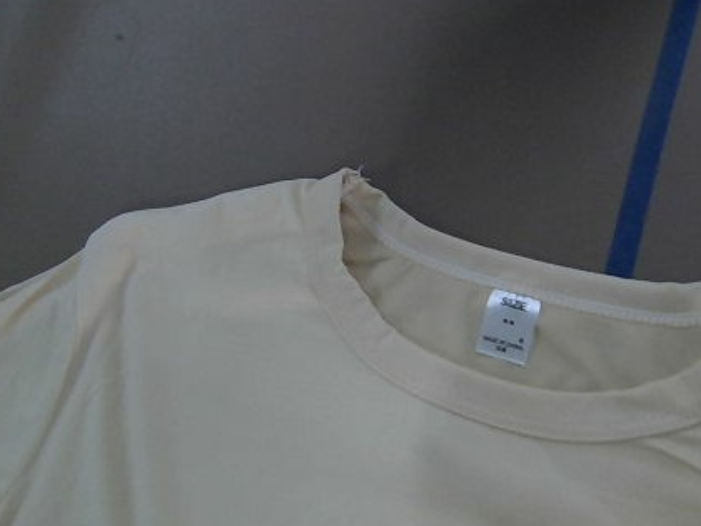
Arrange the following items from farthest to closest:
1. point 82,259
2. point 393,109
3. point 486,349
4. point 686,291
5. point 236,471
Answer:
1. point 82,259
2. point 393,109
3. point 236,471
4. point 486,349
5. point 686,291

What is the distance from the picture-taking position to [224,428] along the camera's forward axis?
32.9 cm

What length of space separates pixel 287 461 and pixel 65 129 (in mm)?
219

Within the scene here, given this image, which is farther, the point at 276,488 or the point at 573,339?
the point at 276,488

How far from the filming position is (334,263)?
0.324 metres

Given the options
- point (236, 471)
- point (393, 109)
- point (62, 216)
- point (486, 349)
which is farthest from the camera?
point (62, 216)

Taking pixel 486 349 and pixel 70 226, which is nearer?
pixel 486 349

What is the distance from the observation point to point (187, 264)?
1.171 ft

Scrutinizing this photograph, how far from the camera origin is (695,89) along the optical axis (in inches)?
11.55

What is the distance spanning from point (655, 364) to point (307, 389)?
5.40 inches

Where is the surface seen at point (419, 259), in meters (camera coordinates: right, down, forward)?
(0.029, -0.001, 0.318)

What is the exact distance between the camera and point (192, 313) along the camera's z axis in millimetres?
351

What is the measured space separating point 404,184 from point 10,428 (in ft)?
0.709

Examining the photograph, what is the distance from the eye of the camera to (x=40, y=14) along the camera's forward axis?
1.470 feet

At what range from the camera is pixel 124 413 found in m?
0.349

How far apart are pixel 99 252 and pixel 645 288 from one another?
0.245 m

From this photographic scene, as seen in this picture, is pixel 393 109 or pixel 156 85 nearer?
pixel 393 109

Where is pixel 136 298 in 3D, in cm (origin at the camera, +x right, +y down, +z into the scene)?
(-9.8, 1.6, 36.4)

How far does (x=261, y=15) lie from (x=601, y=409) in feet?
0.818

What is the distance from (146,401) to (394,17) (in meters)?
0.206

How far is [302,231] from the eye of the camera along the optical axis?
0.336 metres

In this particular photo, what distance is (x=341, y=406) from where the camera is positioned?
312 millimetres

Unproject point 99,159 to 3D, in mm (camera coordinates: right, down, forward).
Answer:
(-127, -52, 403)
